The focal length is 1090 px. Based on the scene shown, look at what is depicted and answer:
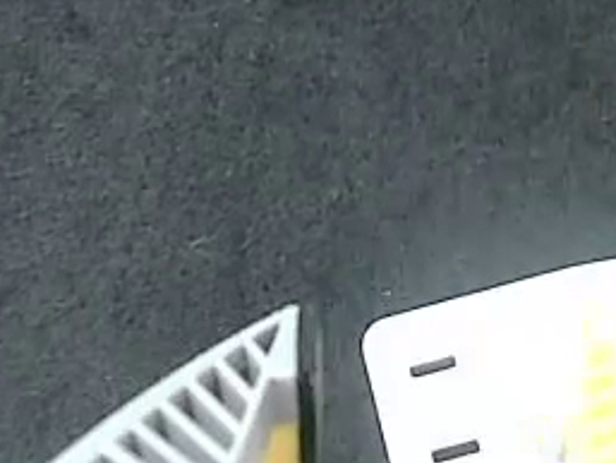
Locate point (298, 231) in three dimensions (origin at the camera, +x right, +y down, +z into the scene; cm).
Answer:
(-0.2, 0.0, 17.6)

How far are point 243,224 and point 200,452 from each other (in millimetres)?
74

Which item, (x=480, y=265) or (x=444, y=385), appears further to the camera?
(x=480, y=265)

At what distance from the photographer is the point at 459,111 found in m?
0.177

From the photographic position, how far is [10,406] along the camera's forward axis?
0.176 metres

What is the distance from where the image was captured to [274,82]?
183 mm

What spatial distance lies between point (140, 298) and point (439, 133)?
0.181ft

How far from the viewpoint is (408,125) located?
0.178 metres

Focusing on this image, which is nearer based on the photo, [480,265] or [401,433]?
[401,433]

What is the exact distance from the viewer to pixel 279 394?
0.116 metres

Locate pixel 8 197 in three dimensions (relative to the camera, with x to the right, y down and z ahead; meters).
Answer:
(-0.050, -0.006, 0.185)

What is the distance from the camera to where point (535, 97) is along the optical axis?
6.93 inches

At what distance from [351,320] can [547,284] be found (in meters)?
0.038

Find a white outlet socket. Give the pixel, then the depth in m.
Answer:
[475, 413], 0.140 m

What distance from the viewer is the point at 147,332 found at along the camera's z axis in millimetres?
175

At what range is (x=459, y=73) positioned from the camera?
179 millimetres

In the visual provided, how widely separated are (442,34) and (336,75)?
19 millimetres
